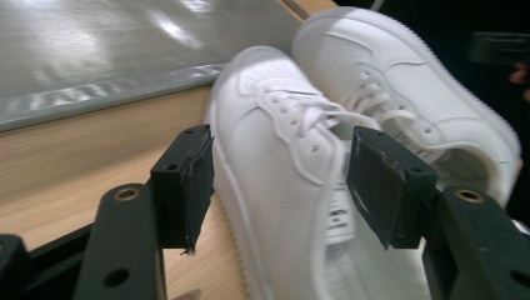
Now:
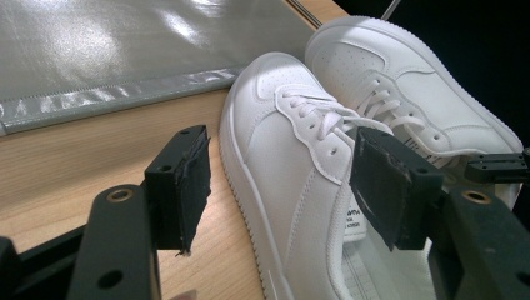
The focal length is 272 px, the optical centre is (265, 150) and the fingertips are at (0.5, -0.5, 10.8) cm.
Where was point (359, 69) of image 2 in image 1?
[347, 62]
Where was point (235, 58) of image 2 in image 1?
[220, 53]
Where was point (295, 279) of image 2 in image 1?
[277, 285]
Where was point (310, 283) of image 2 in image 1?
[292, 290]
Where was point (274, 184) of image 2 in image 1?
[255, 185]
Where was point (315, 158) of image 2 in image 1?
[296, 156]
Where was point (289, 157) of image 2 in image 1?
[270, 156]
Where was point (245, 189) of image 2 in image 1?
[227, 190]
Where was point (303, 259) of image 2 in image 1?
[284, 264]
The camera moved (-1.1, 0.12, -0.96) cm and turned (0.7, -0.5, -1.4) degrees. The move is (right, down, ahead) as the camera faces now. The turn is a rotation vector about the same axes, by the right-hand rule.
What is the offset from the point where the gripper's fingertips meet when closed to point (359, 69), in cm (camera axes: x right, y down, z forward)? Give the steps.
Match in image 1: (347, 62)
Lens distortion: small
With the camera's turn undone = (347, 62) rotated by (-0.7, 0.5, 1.4) degrees = (351, 67)
Parallax in x = 351 - 359 = -8 px, too small to triangulate
Depth by eye ≈ 29.3 cm
Right of the camera = (x - centre x) · depth / focal length = (359 - 265) · 29.3 / 272 = 10.1 cm
Down from the camera = (y - centre y) · depth / focal length = (69 - 150) · 29.3 / 272 = -8.7 cm
Offset = (right, down, depth) - fingertips = (10.1, -8.7, 29.3) - (0.5, -0.5, 10.8) = (9.6, -8.2, 18.5) cm
If I closed now, would that point be between the fingertips? no
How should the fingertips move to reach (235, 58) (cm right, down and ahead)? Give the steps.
Match in image 1: (220, 53)
Lens distortion: small
With the camera's turn undone = (220, 53) rotated by (-0.7, 0.5, 1.4) degrees = (225, 56)
Parallax in x = 225 - 235 = -10 px
Pixels from centre = 225 - 265 = -40 px
Depth = (focal length · move right - pixels from centre · move ahead) / parallax = (272 · (-1.1) - (-40) · (-0.96)) / (-10) = (-299.2 - 38.4) / (-10) = -337.6 / (-10) = 33.8 cm
Right of the camera = (x - centre x) · depth / focal length = (235 - 265) · 33.8 / 272 = -3.7 cm
Down from the camera = (y - centre y) · depth / focal length = (58 - 150) · 33.8 / 272 = -11.4 cm
Offset = (right, down, depth) - fingertips = (-3.7, -11.4, 33.8) - (0.5, -0.5, 10.8) = (-4.2, -10.9, 23.0) cm
If I closed now, would that point be between the fingertips? no
